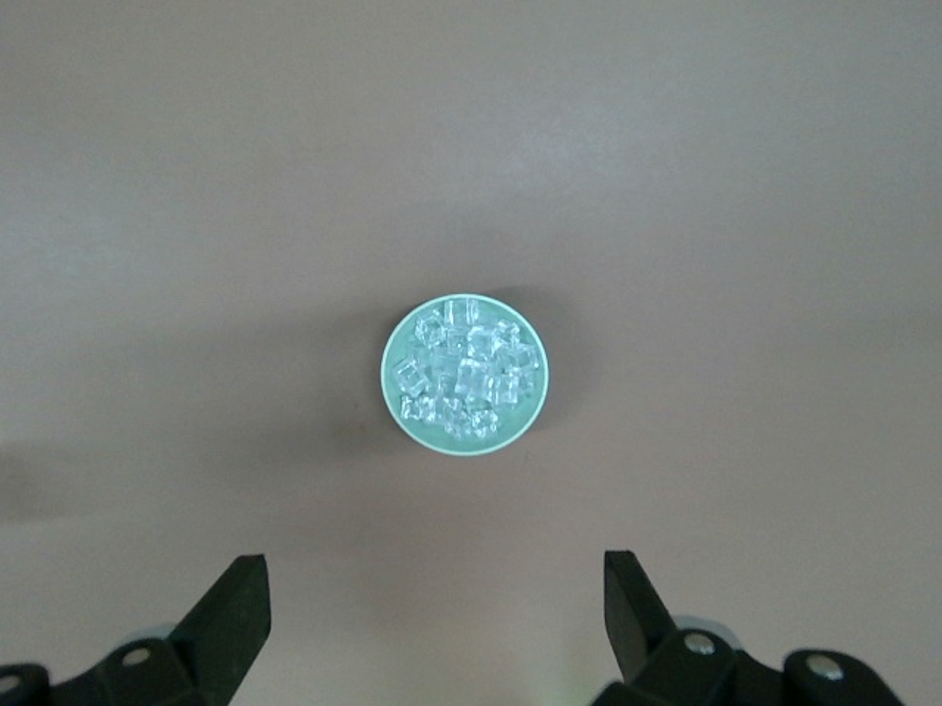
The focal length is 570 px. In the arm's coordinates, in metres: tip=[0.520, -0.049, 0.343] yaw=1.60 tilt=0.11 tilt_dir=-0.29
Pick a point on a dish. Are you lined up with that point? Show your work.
Dish: pixel (464, 375)
Where the gripper would land: (469, 347)
Offset right in the image ≈ -0.005 m
Offset up in the image ≈ -0.024 m
Image right, in the arm's axes = (cos(yaw), sin(yaw)) = (cos(1.60), sin(1.60)) = (-0.029, 1.000)
Image up, in the arm's axes = (-sin(yaw), cos(yaw)) = (-1.000, -0.029)
Move = offset right × image right + offset up × image up = -0.005 × (-0.029, 1.000) + (-0.024) × (-1.000, -0.029) = (0.024, -0.004) m
Target = tip + move = (0.520, -0.049) + (0.024, -0.004) = (0.544, -0.053) m
Distance to move = √(0.024² + (-0.004)²) = 0.024 m
Lined up (within 0.02 m)? 0.024 ≥ 0.02, so no
